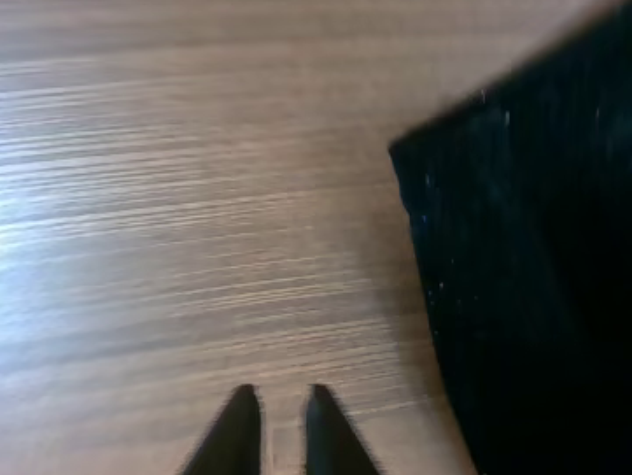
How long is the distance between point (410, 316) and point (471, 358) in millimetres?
39

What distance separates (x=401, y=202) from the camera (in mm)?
285

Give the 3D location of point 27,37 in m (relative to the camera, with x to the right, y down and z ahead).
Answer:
(-0.133, -0.092, 0.249)

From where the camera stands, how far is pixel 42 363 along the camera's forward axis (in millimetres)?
257

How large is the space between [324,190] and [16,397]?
0.564 feet

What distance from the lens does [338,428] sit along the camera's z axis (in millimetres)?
76

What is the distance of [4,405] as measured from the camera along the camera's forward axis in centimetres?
25.4

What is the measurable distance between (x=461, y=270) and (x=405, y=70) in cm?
10.4

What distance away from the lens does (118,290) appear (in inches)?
10.30

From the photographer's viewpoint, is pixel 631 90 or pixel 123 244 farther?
pixel 631 90

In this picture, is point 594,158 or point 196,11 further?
point 594,158

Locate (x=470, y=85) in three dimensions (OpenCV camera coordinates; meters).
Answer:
(0.078, -0.078, 0.289)

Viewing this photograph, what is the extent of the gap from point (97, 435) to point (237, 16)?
20.8 centimetres

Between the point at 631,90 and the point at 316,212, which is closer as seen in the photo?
the point at 316,212

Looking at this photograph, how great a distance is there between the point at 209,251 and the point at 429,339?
0.118 metres

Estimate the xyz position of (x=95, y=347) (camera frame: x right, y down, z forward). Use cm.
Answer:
(-10.2, 5.1, 26.1)

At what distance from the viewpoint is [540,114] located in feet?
0.970

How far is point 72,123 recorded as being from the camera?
25.5 centimetres

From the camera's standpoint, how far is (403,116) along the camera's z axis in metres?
0.283

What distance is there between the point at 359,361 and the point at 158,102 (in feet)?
0.519

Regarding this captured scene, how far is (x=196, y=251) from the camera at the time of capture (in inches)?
10.53
